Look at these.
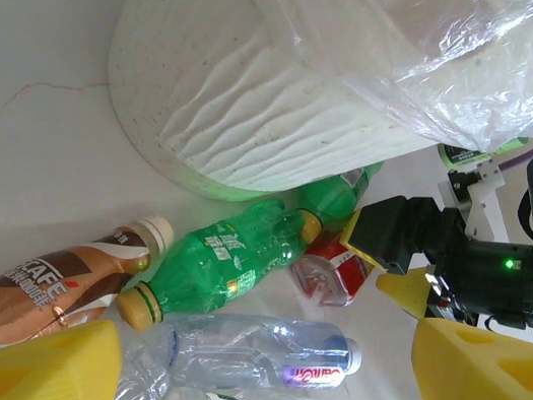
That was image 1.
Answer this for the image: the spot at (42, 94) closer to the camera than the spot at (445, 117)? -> nope
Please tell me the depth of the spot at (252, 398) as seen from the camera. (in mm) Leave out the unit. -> 297
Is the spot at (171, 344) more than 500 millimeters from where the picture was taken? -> nope
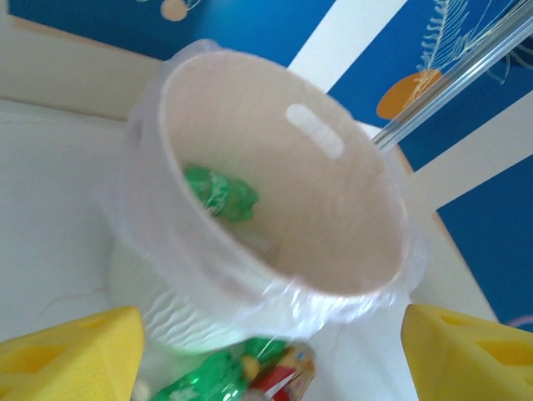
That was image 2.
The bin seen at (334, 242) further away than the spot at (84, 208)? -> nope
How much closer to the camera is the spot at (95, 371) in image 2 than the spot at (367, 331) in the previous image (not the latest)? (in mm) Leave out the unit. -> 368
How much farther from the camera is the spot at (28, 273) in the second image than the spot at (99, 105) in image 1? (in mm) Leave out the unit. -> 64
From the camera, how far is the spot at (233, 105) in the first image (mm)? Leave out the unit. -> 223
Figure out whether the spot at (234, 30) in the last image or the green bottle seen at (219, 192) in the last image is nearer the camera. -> green bottle seen at (219, 192) in the last image
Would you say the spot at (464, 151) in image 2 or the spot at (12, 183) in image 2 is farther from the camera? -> spot at (464, 151) in image 2
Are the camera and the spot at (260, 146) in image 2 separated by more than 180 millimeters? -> yep
